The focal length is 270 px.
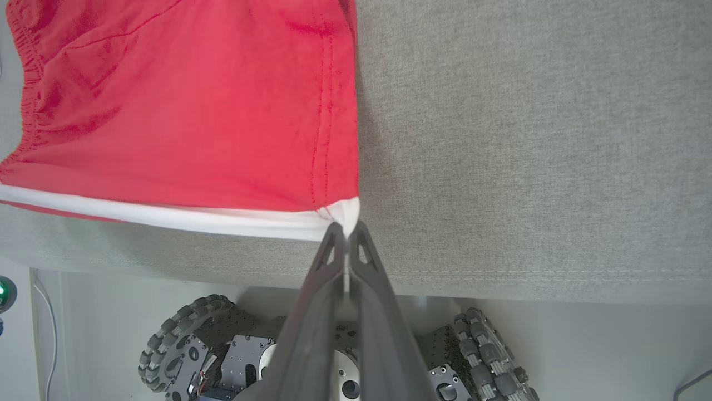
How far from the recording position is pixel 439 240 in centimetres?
16.6

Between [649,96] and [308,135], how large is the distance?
181 millimetres

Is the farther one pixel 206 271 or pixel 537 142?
pixel 206 271

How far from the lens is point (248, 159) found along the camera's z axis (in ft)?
0.58

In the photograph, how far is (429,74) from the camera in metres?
0.15

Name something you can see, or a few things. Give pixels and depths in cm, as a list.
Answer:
- garment (195, 111): 18.6 cm

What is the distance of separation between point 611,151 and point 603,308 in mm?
104

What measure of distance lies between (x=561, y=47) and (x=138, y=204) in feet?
0.93

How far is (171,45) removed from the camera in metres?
0.19

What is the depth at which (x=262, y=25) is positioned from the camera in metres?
0.17

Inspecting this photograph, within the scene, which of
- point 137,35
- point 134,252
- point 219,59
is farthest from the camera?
point 134,252

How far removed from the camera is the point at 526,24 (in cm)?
13.9

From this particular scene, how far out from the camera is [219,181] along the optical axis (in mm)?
182

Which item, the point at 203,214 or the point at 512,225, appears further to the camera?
the point at 203,214

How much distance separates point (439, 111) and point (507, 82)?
3.7 cm

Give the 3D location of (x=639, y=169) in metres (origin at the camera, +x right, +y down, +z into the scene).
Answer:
(0.146, -0.027, 0.133)

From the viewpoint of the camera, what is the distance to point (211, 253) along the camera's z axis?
22.0 cm

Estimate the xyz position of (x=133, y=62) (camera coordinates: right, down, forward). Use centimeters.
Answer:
(-17.2, -12.3, 20.3)
